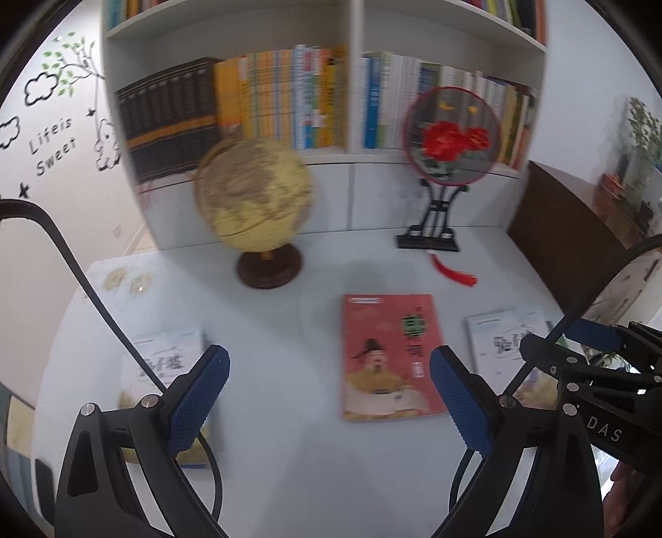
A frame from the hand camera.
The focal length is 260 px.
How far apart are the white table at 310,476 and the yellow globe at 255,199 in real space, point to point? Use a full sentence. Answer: The estimated distance from the yellow globe at 255,199 to the white table at 310,476 is 36.5 cm.
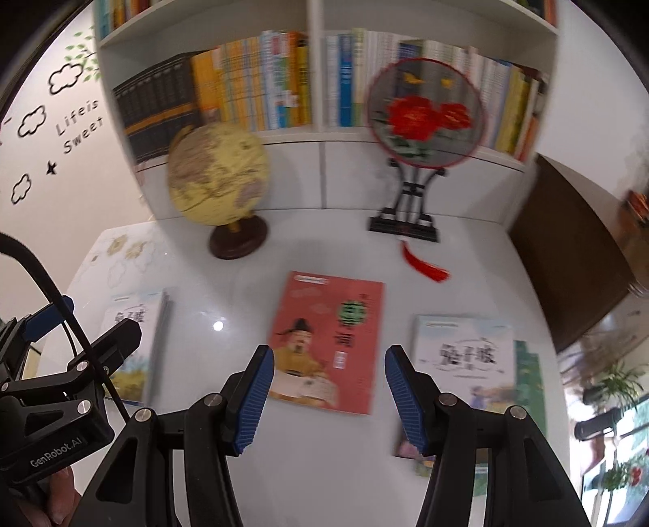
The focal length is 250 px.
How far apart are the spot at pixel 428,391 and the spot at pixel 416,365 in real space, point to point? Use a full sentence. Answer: The estimated distance from the spot at pixel 416,365 to the spot at pixel 428,391 is 28.3 cm.
